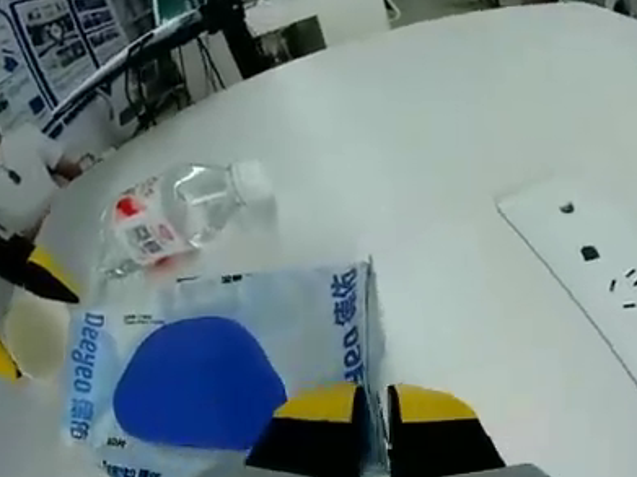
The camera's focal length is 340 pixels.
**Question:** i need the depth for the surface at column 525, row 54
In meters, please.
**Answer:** I'd estimate 0.32 m.

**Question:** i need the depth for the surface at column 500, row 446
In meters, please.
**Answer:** I'd estimate 0.10 m.

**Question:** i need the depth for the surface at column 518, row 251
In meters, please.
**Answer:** I'd estimate 0.16 m.

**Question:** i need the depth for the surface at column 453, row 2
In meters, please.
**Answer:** I'd estimate 3.32 m.

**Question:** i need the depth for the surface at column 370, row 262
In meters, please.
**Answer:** I'd estimate 0.19 m.

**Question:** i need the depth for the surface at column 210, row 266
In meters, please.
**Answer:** I'd estimate 0.23 m.

